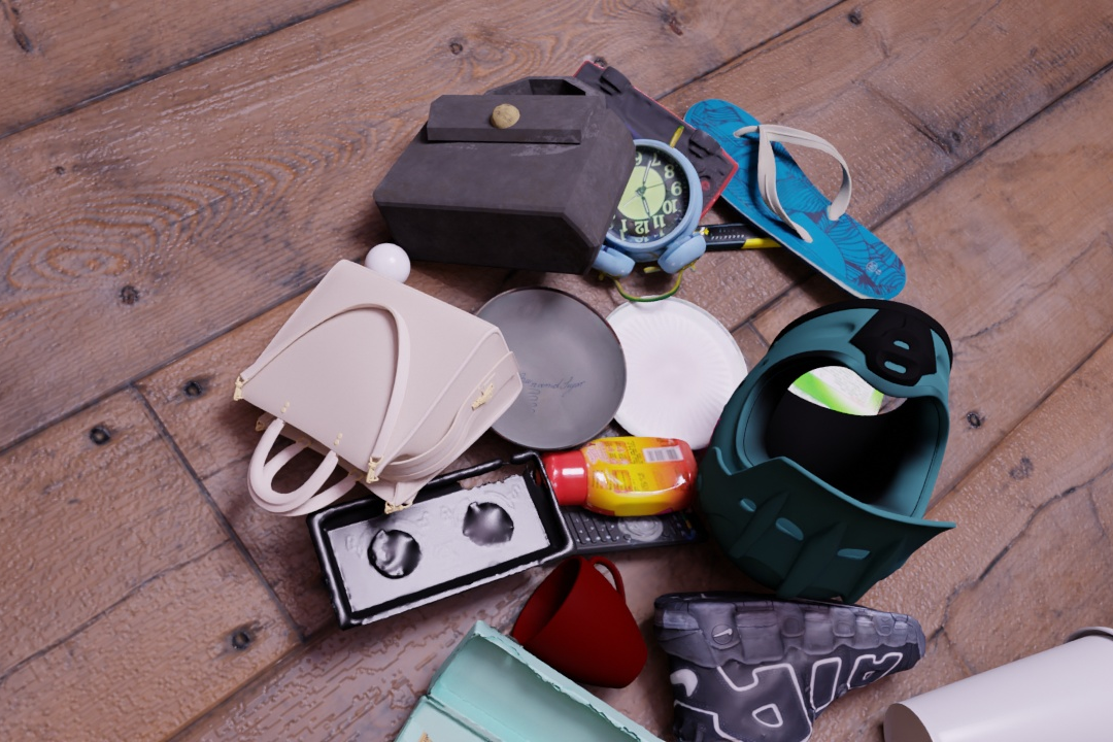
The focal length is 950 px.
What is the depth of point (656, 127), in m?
0.914
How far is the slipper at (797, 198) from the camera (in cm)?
96.2
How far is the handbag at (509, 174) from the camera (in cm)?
83.5
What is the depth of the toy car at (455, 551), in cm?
73.5
